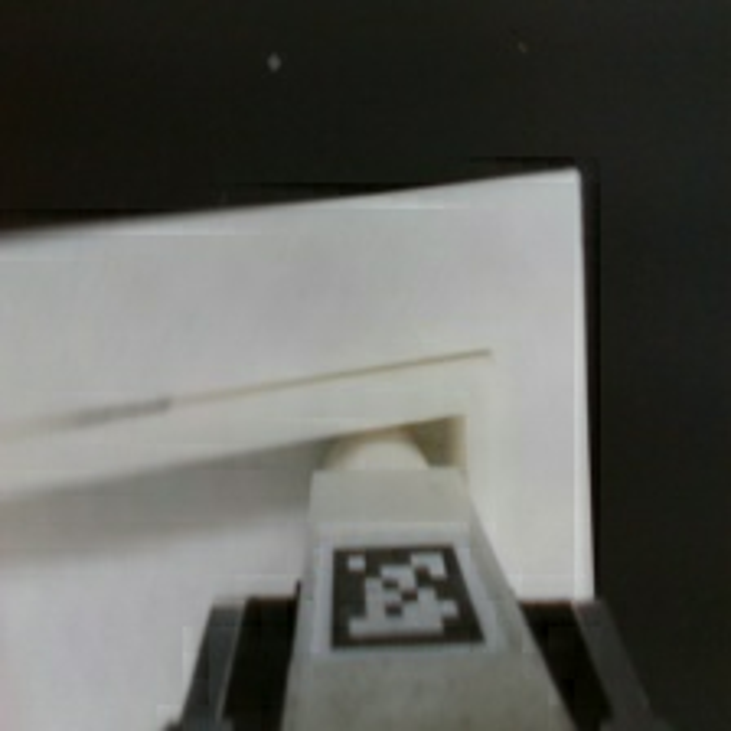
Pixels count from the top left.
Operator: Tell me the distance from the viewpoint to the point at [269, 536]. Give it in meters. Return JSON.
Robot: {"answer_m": 0.133}
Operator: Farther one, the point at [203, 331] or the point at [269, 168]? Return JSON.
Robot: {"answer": "point at [269, 168]"}
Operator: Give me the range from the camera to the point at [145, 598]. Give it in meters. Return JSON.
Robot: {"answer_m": 0.132}
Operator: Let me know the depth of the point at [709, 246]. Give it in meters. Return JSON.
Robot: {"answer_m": 0.138}
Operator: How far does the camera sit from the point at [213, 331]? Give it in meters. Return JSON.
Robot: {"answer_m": 0.103}
